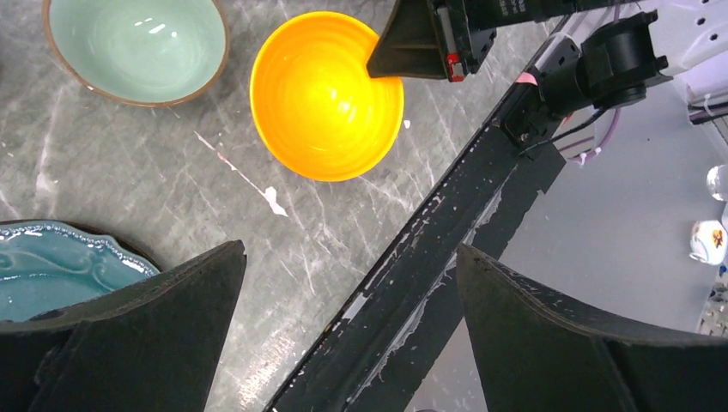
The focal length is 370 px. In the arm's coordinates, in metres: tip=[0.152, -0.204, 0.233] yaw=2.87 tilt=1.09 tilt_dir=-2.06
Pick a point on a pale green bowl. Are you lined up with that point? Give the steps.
Pale green bowl: pixel (136, 47)
Where the gripper would land if lowered straight down: (267, 260)
Gap right in the image ≈ -0.120 m
Gap up in the image ≈ 0.170 m
Image right, in the arm's axes = (cos(yaw), sin(yaw)) = (cos(2.87), sin(2.87)) = (-0.963, 0.268)
Image up, in the arm's axes = (-sin(yaw), cos(yaw)) = (-0.268, -0.963)
Move = gap right * image right + gap up * image up = -0.120 * (-0.963, 0.268) + 0.170 * (-0.268, -0.963) = (0.070, -0.196) m
Goal = tip + move = (0.152, -0.204) + (0.070, -0.196) = (0.222, -0.400) m
Distance to move = sqrt(0.070^2 + (-0.196)^2) = 0.208 m
Lined up (within 0.02 m)? 0.208 >= 0.02, so no
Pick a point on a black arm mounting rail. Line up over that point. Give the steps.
Black arm mounting rail: pixel (429, 257)
Where the gripper would land if lowered straight down: (267, 260)
Gap right in the image ≈ 0.179 m
Gap up in the image ≈ 0.007 m
Image right, in the arm's axes = (cos(yaw), sin(yaw)) = (cos(2.87), sin(2.87)) = (-0.963, 0.268)
Image up, in the arm's axes = (-sin(yaw), cos(yaw)) = (-0.268, -0.963)
Move = gap right * image right + gap up * image up = 0.179 * (-0.963, 0.268) + 0.007 * (-0.268, -0.963) = (-0.174, 0.041) m
Goal = tip + move = (0.152, -0.204) + (-0.174, 0.041) = (-0.022, -0.163) m
Distance to move = sqrt((-0.174)^2 + 0.041^2) = 0.179 m
Already lined up (within 0.02 m)? 0.179 >= 0.02, so no
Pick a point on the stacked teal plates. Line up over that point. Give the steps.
Stacked teal plates: pixel (51, 267)
Where the gripper would land if lowered straight down: (267, 260)
Gap right in the image ≈ -0.157 m
Gap up in the image ≈ -0.008 m
Image right, in the arm's axes = (cos(yaw), sin(yaw)) = (cos(2.87), sin(2.87)) = (-0.963, 0.268)
Image up, in the arm's axes = (-sin(yaw), cos(yaw)) = (-0.268, -0.963)
Move = gap right * image right + gap up * image up = -0.157 * (-0.963, 0.268) + (-0.008) * (-0.268, -0.963) = (0.153, -0.034) m
Goal = tip + move = (0.152, -0.204) + (0.153, -0.034) = (0.305, -0.238) m
Distance to move = sqrt(0.153^2 + (-0.034)^2) = 0.157 m
Already lined up (within 0.02 m)? 0.157 >= 0.02, so no
